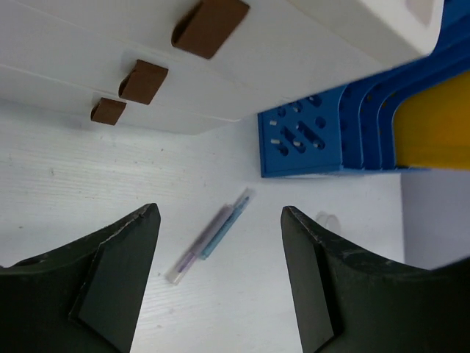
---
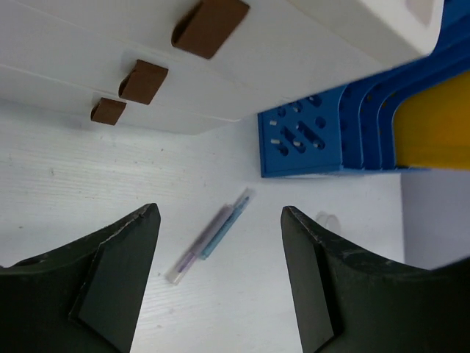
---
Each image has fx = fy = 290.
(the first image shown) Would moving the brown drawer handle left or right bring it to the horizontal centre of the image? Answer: Right.
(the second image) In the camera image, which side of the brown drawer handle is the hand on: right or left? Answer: Right.
